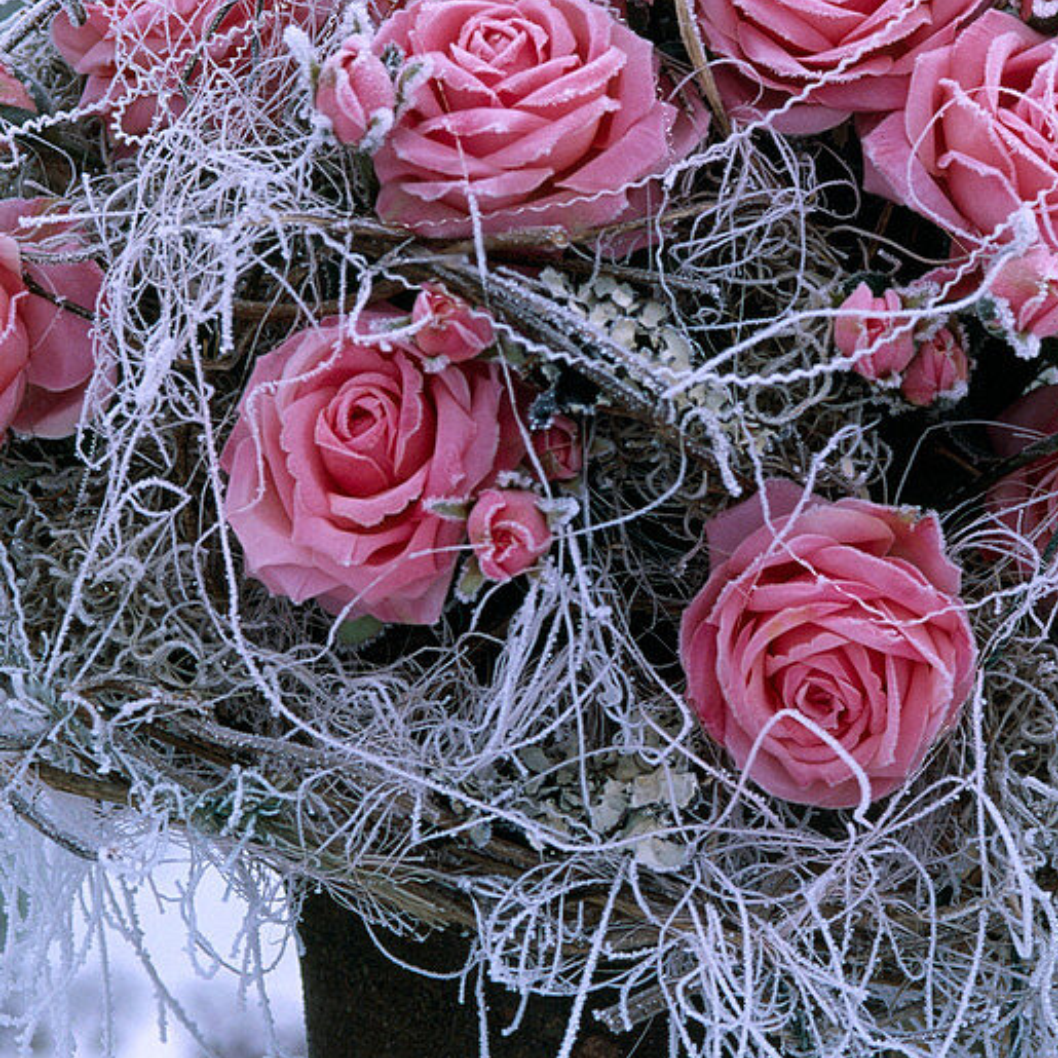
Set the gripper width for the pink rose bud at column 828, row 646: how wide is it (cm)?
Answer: The real-world width of the pink rose bud at column 828, row 646 is close to 6.8 cm.
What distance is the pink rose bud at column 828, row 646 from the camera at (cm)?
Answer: The range from the camera to the pink rose bud at column 828, row 646 is 67.2 cm.
